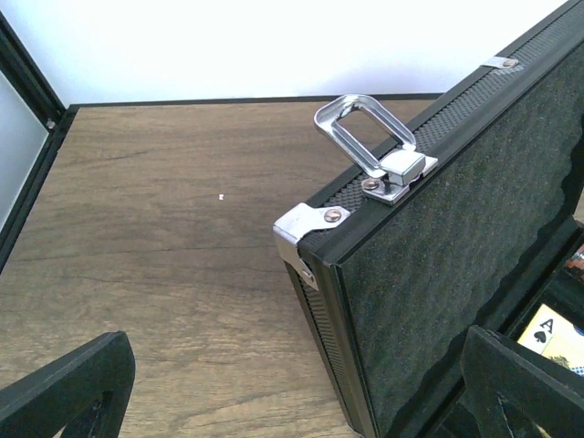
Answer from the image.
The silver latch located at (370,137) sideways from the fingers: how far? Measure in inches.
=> The side-to-side move that centers the gripper on the silver latch located at (370,137) is 3.7in to the right.
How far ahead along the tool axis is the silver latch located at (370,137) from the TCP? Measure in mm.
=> The approach-axis offset between the TCP and the silver latch located at (370,137) is 384mm.
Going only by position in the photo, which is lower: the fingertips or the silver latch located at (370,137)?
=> In the photo, the fingertips appear lower than the silver latch located at (370,137).
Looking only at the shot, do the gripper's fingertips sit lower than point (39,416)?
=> No.
